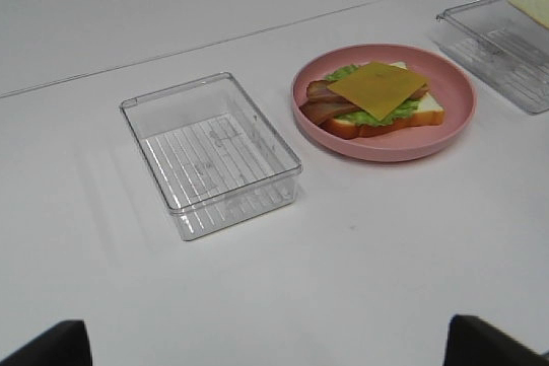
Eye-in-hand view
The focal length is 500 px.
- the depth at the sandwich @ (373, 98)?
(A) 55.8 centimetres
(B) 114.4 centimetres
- A
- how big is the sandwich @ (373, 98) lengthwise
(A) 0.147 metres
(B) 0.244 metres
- A
